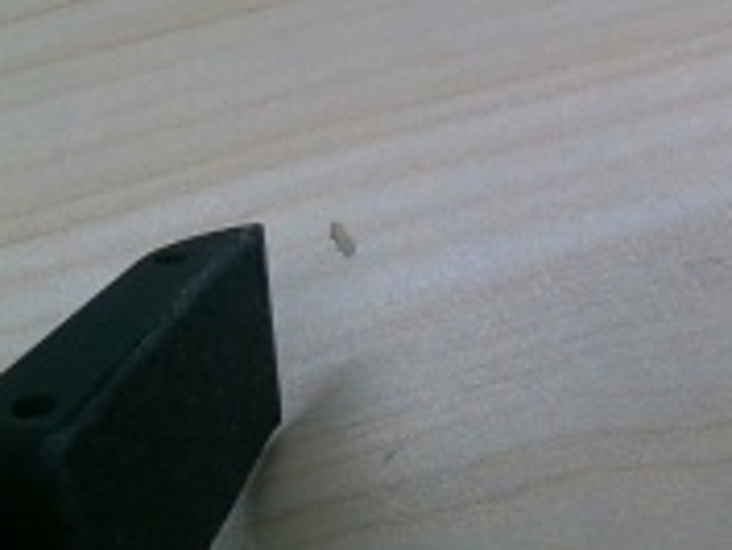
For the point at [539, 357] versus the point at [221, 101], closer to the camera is the point at [539, 357].
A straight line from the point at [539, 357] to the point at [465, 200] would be 24 mm long.
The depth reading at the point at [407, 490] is 103 mm.
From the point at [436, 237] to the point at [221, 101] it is 40 mm.
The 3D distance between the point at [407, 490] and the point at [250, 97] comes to 62 mm.
